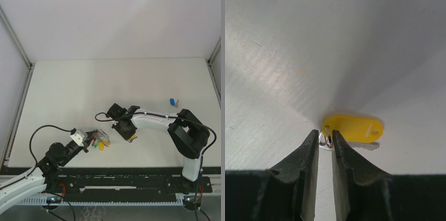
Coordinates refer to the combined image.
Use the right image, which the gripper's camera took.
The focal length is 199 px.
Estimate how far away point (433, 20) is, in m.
0.113
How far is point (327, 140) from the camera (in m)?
0.162
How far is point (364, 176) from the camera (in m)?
0.068
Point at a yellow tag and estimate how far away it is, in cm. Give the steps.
Position in the image: (355, 128)
Edges: (322, 126), (383, 131)
Size in the image = √((383 − 322)² + (131 − 126)²) = 61 px
Physical size ≈ 4.9 cm
Depth = focal length × physical size ÷ size in the image = 199 × 4.9 ÷ 61 = 16.0 cm
